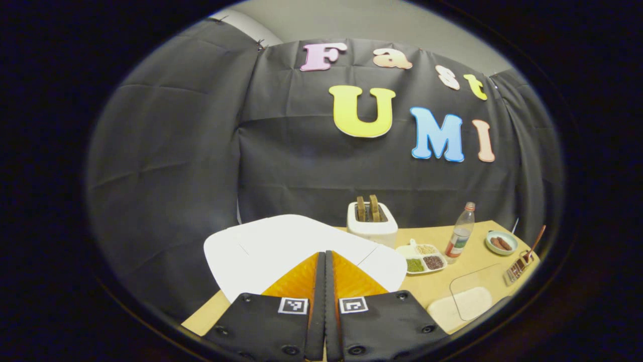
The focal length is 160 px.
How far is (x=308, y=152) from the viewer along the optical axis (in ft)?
2.590

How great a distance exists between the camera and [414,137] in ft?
2.340

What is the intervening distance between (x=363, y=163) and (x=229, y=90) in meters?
0.909

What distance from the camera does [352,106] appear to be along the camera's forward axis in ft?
2.401

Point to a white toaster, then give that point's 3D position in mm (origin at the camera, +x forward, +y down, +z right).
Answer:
[371,224], at (389, 120, 124)

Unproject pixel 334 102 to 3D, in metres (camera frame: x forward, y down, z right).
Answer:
(0.740, -0.477, 0.060)

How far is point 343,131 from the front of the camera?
754mm

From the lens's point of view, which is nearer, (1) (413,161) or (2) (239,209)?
(1) (413,161)

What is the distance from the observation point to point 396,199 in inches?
29.90

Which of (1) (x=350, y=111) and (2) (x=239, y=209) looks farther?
(2) (x=239, y=209)

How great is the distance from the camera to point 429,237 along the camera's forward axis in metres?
0.543

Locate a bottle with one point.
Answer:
(461, 233)

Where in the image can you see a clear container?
(470,298)

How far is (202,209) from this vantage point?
635 mm

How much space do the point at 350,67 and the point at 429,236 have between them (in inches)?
43.50

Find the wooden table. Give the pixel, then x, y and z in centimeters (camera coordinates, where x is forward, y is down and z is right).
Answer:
(436,283), at (27.1, 31.3, 31.2)

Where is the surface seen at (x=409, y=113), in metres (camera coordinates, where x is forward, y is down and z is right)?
(0.705, -0.428, 0.465)

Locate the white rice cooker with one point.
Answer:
[251, 251]

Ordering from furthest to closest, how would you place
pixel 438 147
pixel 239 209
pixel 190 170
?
pixel 239 209, pixel 438 147, pixel 190 170

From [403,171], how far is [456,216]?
19.61 inches

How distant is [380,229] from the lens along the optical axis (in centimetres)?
36.3

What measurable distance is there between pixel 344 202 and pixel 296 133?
47.3cm
